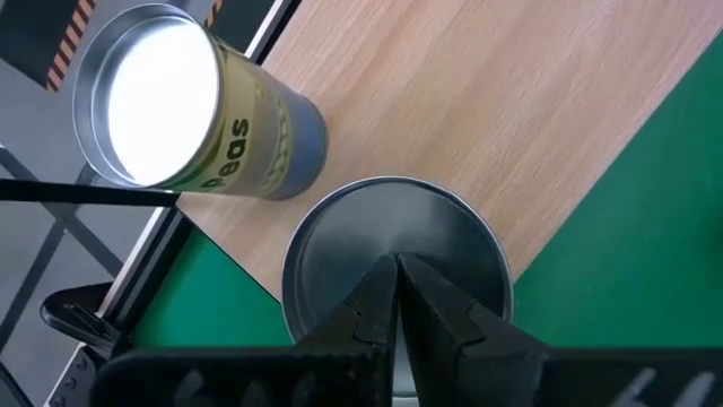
> Could you estimate how far the surface at (348, 156) is from the camera?
a. 43 centimetres
b. 21 centimetres
b
> What's the distance from my viewpoint to the surface at (245, 71)?
a. 6 centimetres
b. 14 centimetres
c. 9 centimetres
b
> What's the camera's distance to the surface at (348, 222)?
a. 21 centimetres
b. 77 centimetres
c. 11 centimetres
d. 40 centimetres
c
> Find the distance between the surface at (31, 128) and the camera.
a. 154 centimetres
b. 305 centimetres
a
> How much further from the lens than the surface at (339, 225) is the surface at (629, 123)?
a. 6 centimetres
b. 17 centimetres
c. 10 centimetres
a
> What's the distance from my viewpoint to the surface at (339, 146)?
a. 39 centimetres
b. 21 centimetres
b
